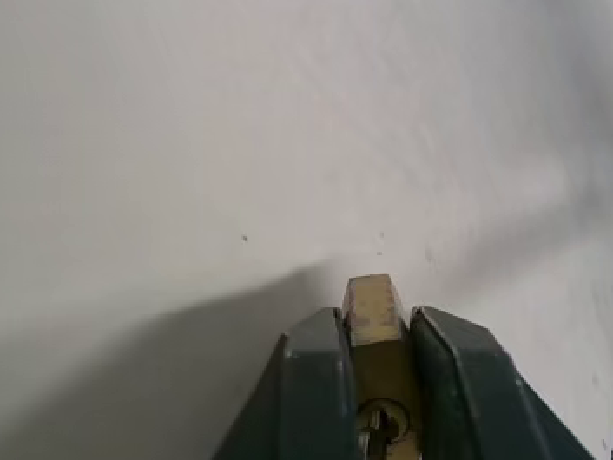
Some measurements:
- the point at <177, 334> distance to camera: 8.8 cm
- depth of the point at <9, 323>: 7.1 cm
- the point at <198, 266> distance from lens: 9.3 cm
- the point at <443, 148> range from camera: 15.9 cm
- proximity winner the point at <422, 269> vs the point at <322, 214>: the point at <322, 214>
